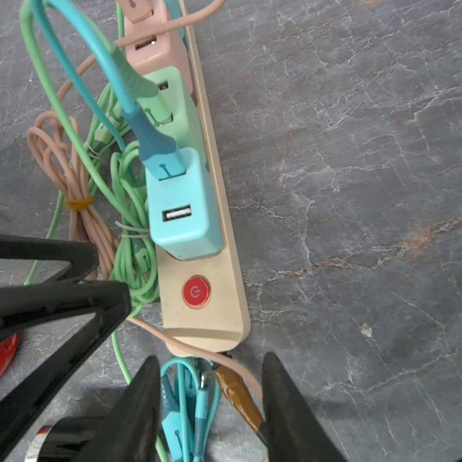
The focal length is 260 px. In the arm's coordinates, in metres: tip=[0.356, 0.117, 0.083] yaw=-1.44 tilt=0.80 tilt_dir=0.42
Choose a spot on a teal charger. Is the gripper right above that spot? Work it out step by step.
Teal charger: pixel (183, 215)
Where the gripper would land: (240, 347)
Offset right in the picture: about -0.009 m
Offset up in the picture: about 0.055 m
Picture right, in the arm's axes = (cos(yaw), sin(yaw)) = (cos(-1.44), sin(-1.44)) = (0.130, -0.991)
Picture up, in the arm's axes = (-sin(yaw), cos(yaw)) = (0.991, 0.130)
Move = offset right * picture right + offset up * picture up = -0.009 * (0.130, -0.991) + 0.055 * (0.991, 0.130) = (0.053, 0.016) m
Target = tip + move = (0.356, 0.117) + (0.053, 0.016) = (0.409, 0.133) m
Distance to move = sqrt(0.053^2 + 0.016^2) = 0.055 m
Lined up (within 0.02 m)? 0.055 >= 0.02, so no
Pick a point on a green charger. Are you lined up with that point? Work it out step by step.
Green charger: pixel (175, 103)
Where the gripper would land: (240, 347)
Offset right in the picture: about -0.017 m
Offset up in the picture: about 0.113 m
Picture right, in the arm's axes = (cos(yaw), sin(yaw)) = (cos(-1.44), sin(-1.44)) = (0.130, -0.991)
Picture up, in the arm's axes = (-sin(yaw), cos(yaw)) = (0.991, 0.130)
Move = offset right * picture right + offset up * picture up = -0.017 * (0.130, -0.991) + 0.113 * (0.991, 0.130) = (0.110, 0.032) m
Target = tip + move = (0.356, 0.117) + (0.110, 0.032) = (0.466, 0.149) m
Distance to move = sqrt(0.110^2 + 0.032^2) = 0.115 m
Lined up (within 0.02 m)? 0.115 >= 0.02, so no
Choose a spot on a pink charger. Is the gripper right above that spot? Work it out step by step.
Pink charger: pixel (154, 47)
Where the gripper would land: (240, 347)
Offset right in the picture: about -0.027 m
Offset up in the picture: about 0.144 m
Picture right, in the arm's axes = (cos(yaw), sin(yaw)) = (cos(-1.44), sin(-1.44)) = (0.130, -0.991)
Picture up, in the arm's axes = (-sin(yaw), cos(yaw)) = (0.991, 0.130)
Move = offset right * picture right + offset up * picture up = -0.027 * (0.130, -0.991) + 0.144 * (0.991, 0.130) = (0.139, 0.045) m
Target = tip + move = (0.356, 0.117) + (0.139, 0.045) = (0.495, 0.162) m
Distance to move = sqrt(0.139^2 + 0.045^2) = 0.146 m
Lined up (within 0.02 m)? 0.146 >= 0.02, so no
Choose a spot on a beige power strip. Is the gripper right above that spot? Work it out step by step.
Beige power strip: pixel (203, 315)
Where the gripper would land: (240, 347)
Offset right in the picture: about -0.011 m
Offset up in the picture: about 0.018 m
Picture right, in the arm's axes = (cos(yaw), sin(yaw)) = (cos(-1.44), sin(-1.44)) = (0.130, -0.991)
Picture up, in the arm's axes = (-sin(yaw), cos(yaw)) = (0.991, 0.130)
Move = offset right * picture right + offset up * picture up = -0.011 * (0.130, -0.991) + 0.018 * (0.991, 0.130) = (0.016, 0.013) m
Target = tip + move = (0.356, 0.117) + (0.016, 0.013) = (0.372, 0.130) m
Distance to move = sqrt(0.016^2 + 0.013^2) = 0.021 m
Lined up (within 0.02 m)? 0.021 >= 0.02, so no
